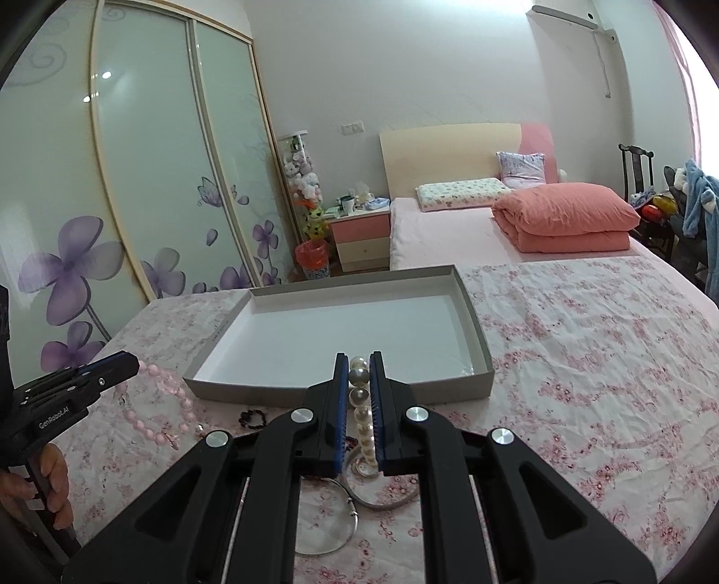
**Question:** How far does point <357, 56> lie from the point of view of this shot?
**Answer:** 161.5 centimetres.

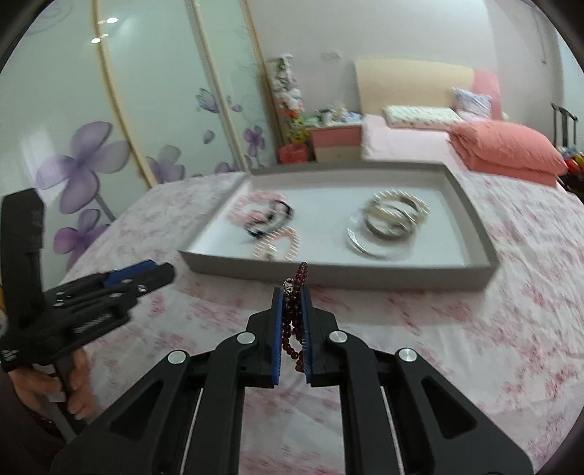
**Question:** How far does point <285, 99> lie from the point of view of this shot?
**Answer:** 178.6 centimetres.

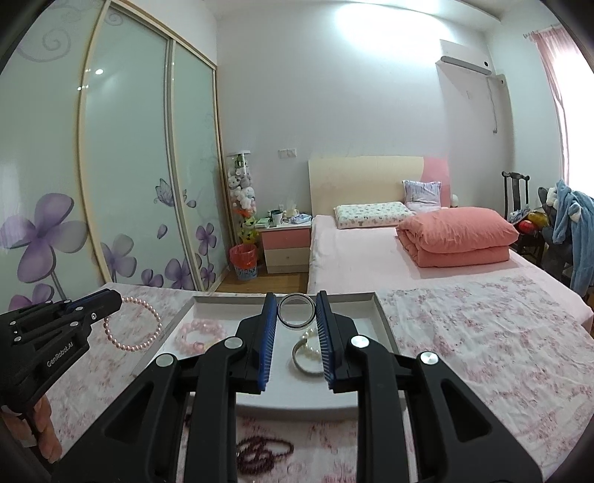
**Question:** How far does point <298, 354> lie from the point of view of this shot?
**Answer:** 28.1 centimetres.

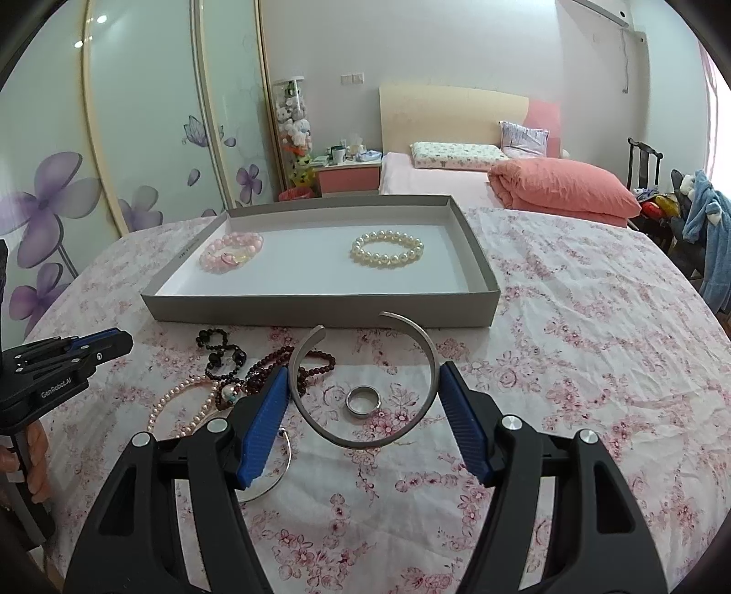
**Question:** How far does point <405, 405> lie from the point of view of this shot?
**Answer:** 16.0 centimetres.

